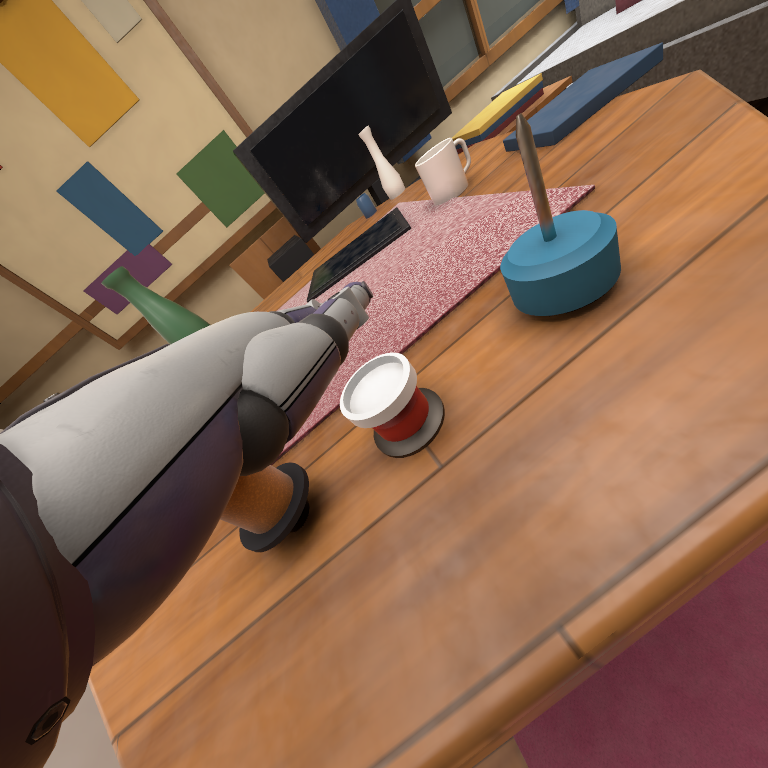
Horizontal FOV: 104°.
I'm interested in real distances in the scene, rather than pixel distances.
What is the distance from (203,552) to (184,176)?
2.19 meters

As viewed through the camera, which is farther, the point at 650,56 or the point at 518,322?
the point at 650,56

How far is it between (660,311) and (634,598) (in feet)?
0.78

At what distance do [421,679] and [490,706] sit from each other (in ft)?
0.15

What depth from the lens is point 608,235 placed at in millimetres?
276

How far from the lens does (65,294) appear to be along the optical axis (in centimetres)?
182.6

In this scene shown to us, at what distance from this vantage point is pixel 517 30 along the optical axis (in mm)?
2056

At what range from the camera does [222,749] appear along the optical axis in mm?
246

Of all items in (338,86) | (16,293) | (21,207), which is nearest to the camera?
(338,86)

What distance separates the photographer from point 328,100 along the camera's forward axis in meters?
1.37

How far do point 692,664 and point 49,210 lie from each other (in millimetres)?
3080

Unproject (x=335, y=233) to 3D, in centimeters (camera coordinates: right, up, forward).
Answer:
(-37.5, 116.3, 229.9)

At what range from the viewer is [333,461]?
1.289 feet

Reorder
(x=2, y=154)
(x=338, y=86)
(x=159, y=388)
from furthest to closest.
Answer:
(x=2, y=154)
(x=338, y=86)
(x=159, y=388)

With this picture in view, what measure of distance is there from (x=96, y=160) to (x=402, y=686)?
2.55 meters

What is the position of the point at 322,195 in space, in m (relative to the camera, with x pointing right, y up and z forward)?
(-0.318, 0.974, 1.538)

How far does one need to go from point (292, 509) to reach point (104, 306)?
7.949 ft

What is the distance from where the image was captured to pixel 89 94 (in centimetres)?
150.2

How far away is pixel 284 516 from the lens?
0.32 metres

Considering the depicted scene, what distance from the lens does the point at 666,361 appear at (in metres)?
0.24

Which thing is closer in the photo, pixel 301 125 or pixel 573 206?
pixel 573 206

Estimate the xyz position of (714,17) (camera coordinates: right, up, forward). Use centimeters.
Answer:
(136.5, 151.4, 122.9)
